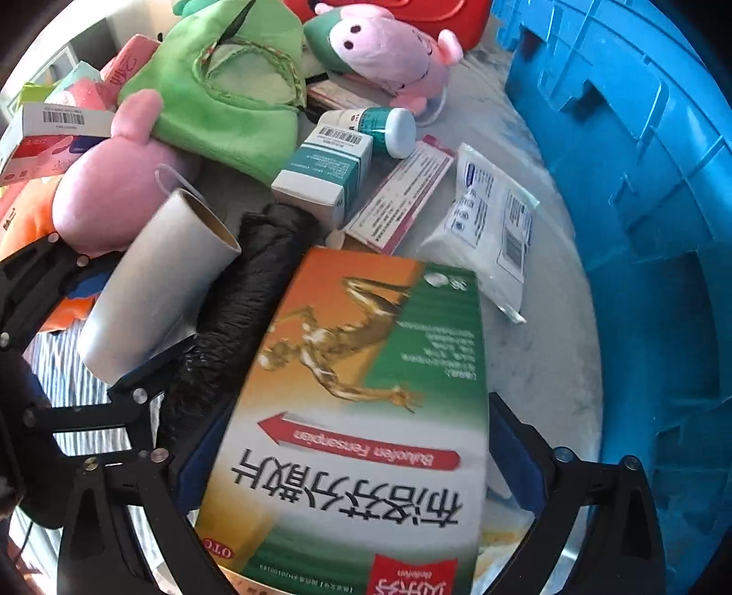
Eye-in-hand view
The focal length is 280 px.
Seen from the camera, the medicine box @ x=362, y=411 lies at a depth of 84 mm.
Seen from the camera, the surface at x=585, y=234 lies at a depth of 146 mm.
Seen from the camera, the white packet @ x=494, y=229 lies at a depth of 145 mm.
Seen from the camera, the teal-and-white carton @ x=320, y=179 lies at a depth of 124 mm.
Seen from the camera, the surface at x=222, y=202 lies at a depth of 152 mm.
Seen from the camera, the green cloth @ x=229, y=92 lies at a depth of 137 mm.
